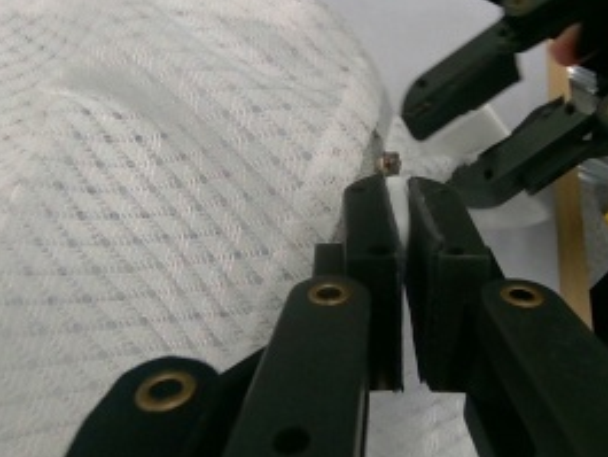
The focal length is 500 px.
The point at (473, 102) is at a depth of 163 mm.
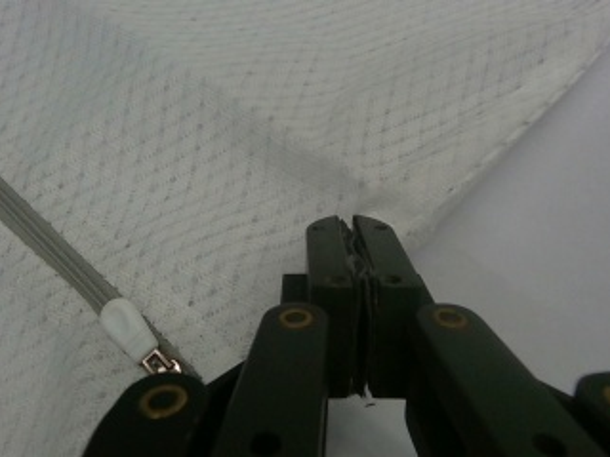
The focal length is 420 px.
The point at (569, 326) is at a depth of 126 mm.
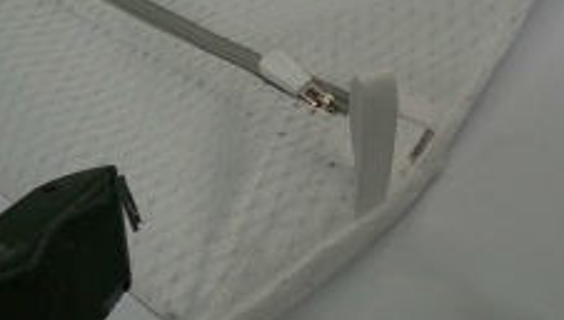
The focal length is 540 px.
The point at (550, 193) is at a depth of 148 mm.
